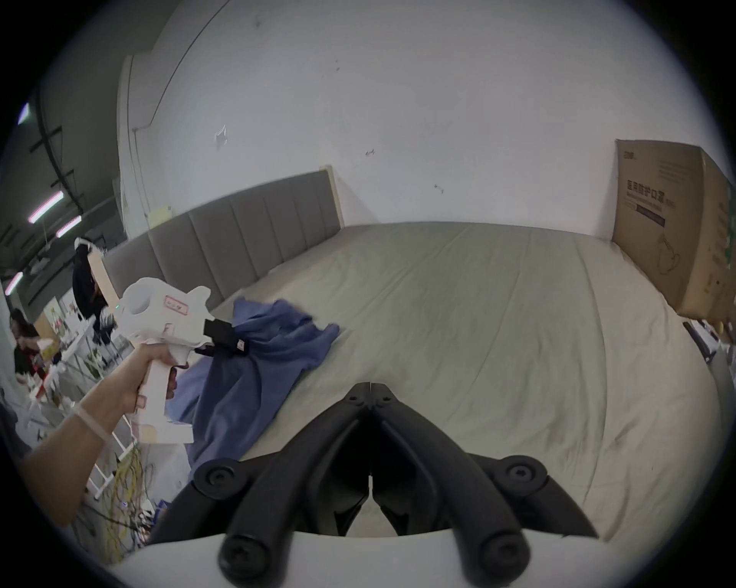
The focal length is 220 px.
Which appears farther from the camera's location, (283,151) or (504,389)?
(283,151)

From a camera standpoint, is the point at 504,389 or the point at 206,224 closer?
the point at 504,389

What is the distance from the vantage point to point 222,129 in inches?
48.17

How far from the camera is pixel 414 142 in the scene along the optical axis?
0.84 m

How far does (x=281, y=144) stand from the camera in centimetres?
112.7

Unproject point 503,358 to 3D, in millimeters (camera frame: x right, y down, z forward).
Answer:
(212, 100, 290)

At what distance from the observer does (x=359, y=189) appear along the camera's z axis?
1106mm

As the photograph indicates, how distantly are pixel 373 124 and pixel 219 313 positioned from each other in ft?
3.49

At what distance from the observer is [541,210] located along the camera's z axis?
73.0 cm

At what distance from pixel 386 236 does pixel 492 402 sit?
0.79 meters

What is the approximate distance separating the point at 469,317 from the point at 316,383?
300 mm

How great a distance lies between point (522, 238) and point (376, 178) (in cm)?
75.7

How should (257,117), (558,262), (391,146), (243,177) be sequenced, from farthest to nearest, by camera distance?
1. (243,177)
2. (257,117)
3. (391,146)
4. (558,262)

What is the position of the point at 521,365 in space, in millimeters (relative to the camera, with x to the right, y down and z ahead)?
(234, 108, 268)

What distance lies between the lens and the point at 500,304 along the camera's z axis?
397 mm

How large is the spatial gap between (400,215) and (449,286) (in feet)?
2.36

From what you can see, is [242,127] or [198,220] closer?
[198,220]

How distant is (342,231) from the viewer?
1.16 m

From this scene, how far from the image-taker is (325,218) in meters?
1.10

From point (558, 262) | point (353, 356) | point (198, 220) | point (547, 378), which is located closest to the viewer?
point (547, 378)

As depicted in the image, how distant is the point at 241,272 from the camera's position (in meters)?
0.73

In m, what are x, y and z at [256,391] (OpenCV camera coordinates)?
(-0.181, 0.158, 0.303)

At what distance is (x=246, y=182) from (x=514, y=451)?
2020 millimetres
